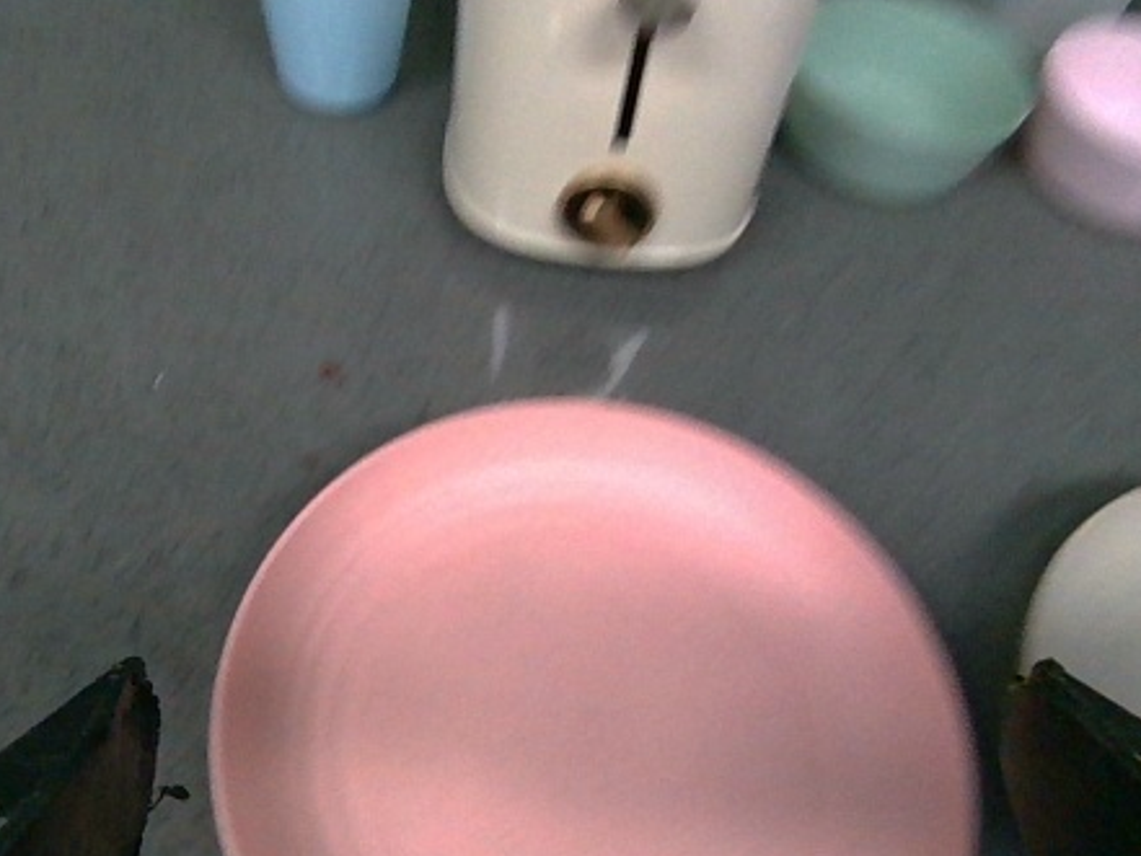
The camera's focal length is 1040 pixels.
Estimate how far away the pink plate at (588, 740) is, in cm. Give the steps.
Real size: about 22.3 cm
Opposite edges: (210, 743), (968, 743)
Apparent size = 968 - 210 = 758 px
Distance from the camera = focal length * real size / apparent size = 1040 * 22.3 / 758 = 30.6 cm
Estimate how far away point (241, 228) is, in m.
0.457
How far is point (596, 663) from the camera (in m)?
0.345
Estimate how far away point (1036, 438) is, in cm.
42.1
